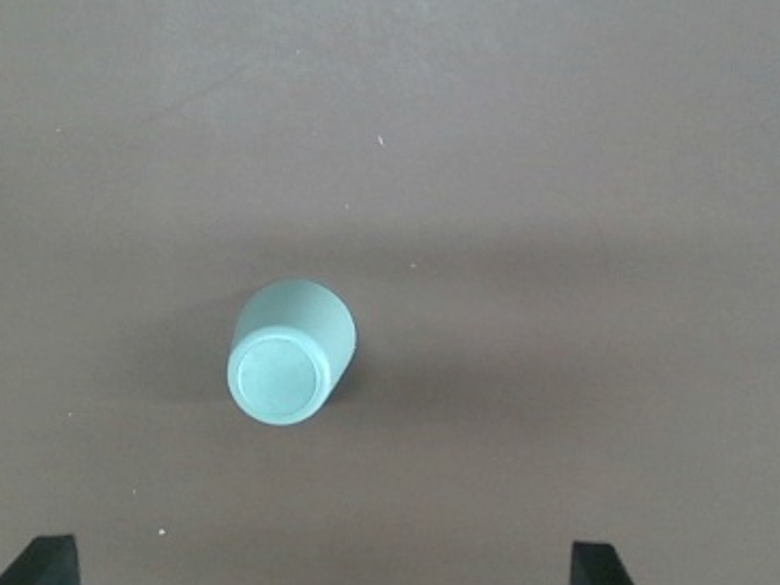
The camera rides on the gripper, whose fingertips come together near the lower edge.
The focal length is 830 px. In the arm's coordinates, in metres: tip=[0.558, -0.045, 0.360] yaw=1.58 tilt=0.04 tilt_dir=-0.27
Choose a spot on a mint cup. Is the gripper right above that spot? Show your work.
Mint cup: pixel (293, 334)
Where the gripper would land: (371, 264)
Error right in the picture: about -0.040 m
Error up in the picture: about -0.024 m
Picture right, in the arm's axes = (cos(yaw), sin(yaw)) = (cos(1.58), sin(1.58)) = (-0.009, 1.000)
Picture up, in the arm's axes = (-sin(yaw), cos(yaw)) = (-1.000, -0.009)
Move = error right * picture right + error up * picture up = -0.040 * (-0.009, 1.000) + (-0.024) * (-1.000, -0.009) = (0.024, -0.040) m
Target = tip + move = (0.558, -0.045) + (0.024, -0.040) = (0.582, -0.085) m
Distance to move = sqrt(0.024^2 + (-0.040)^2) = 0.047 m
Lined up (within 0.02 m)? 0.047 >= 0.02, so no
